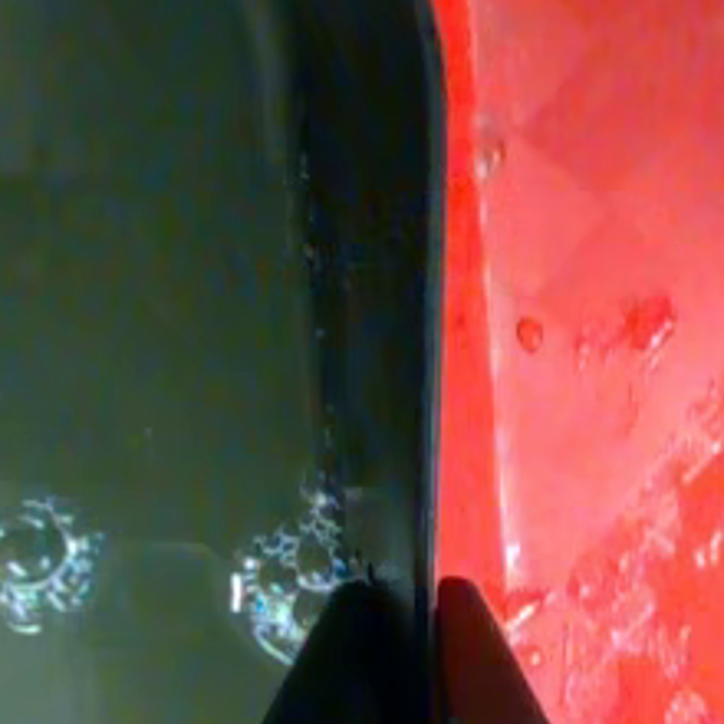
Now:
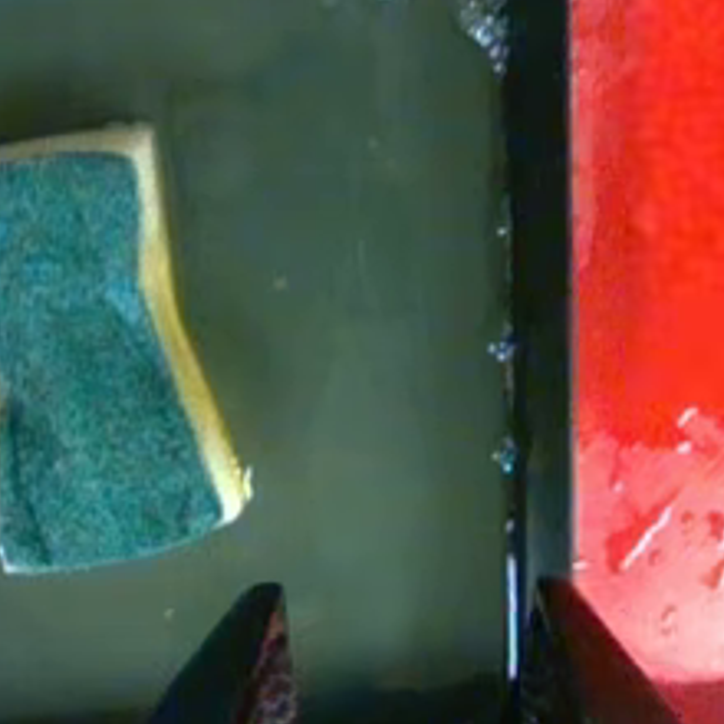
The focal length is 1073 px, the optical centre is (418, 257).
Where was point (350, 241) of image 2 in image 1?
out of view
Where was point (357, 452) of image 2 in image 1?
out of view
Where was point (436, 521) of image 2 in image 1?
out of view
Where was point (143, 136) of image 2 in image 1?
out of view
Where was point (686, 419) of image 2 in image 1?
out of view
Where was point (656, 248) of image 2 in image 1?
out of view
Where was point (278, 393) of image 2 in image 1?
out of view
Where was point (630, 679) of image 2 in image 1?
on the gripper
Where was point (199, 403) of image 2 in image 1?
out of view
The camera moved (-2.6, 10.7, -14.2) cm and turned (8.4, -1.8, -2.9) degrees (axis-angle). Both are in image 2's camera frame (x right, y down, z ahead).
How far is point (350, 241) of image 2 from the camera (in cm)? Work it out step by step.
Match in image 1: out of view, so can't triangulate
Depth ≈ 25.6 cm
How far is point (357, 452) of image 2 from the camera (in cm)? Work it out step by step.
Match in image 1: out of view, so can't triangulate
Depth ≈ 26.3 cm
